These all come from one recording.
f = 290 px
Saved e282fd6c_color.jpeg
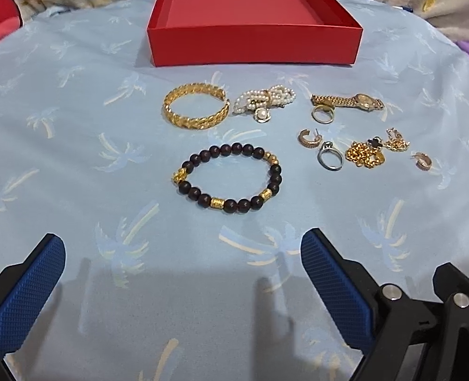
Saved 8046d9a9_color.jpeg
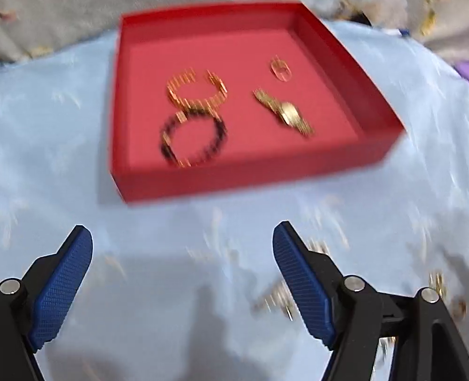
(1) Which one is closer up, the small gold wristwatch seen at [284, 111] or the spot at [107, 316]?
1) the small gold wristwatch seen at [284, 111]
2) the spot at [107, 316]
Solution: 2
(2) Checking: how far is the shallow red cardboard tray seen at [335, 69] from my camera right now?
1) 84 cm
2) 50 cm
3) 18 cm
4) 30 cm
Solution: 4
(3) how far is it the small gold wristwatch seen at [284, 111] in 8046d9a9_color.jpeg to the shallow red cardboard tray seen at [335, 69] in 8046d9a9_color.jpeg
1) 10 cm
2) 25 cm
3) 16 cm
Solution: 1
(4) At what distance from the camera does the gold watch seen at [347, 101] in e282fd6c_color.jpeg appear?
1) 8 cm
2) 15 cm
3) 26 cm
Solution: 3
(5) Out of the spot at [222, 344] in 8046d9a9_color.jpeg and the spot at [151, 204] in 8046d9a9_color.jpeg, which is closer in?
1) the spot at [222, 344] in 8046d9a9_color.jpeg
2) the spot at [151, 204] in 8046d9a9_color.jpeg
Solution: 1
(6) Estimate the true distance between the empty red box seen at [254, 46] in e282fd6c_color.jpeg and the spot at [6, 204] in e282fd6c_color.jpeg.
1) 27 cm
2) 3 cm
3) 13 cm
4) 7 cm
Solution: 1
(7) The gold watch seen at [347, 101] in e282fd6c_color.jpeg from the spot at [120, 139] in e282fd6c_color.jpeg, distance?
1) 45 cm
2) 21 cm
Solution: 2
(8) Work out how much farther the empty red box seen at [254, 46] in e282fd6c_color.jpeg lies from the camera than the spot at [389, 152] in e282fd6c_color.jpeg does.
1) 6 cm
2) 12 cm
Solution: 1
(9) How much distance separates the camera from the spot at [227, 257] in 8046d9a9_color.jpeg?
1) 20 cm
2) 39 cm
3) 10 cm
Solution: 1
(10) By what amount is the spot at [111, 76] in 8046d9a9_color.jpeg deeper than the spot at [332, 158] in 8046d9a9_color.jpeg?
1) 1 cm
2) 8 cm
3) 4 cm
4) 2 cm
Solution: 2
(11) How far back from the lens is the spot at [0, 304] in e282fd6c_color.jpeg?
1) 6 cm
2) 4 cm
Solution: 1
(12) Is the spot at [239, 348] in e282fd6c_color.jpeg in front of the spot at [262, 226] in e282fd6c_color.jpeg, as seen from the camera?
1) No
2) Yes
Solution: 2
